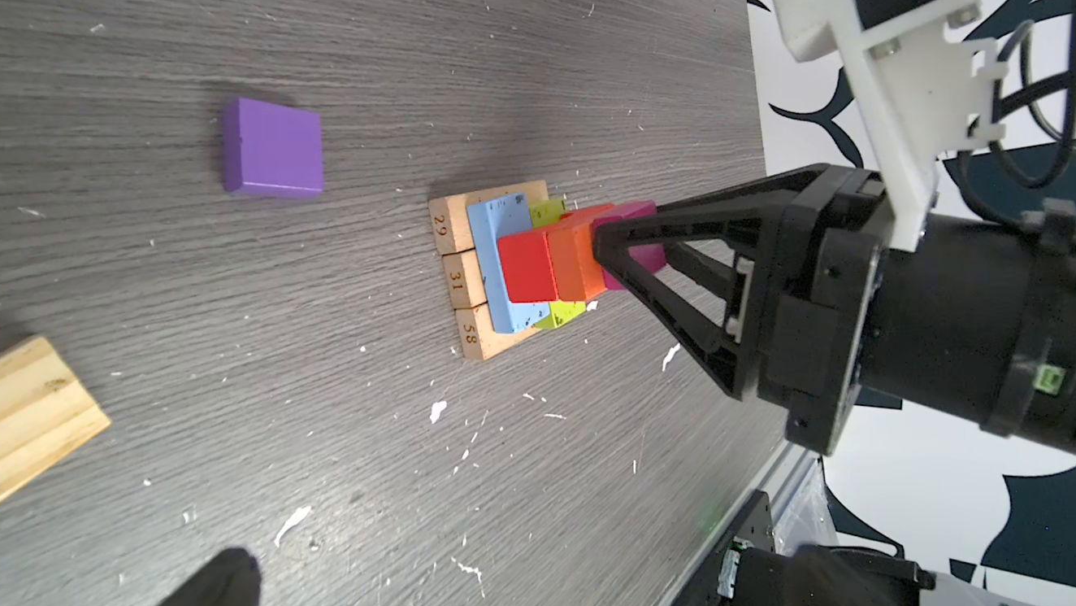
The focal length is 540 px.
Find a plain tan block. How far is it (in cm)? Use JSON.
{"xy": [16, 414], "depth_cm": 14.1}
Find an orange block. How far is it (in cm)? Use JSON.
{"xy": [569, 237], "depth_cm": 22.5}
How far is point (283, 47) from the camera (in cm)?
21.3
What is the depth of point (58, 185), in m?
0.16
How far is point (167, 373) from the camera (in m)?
0.18
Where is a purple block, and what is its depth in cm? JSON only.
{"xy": [271, 136], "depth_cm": 19.3}
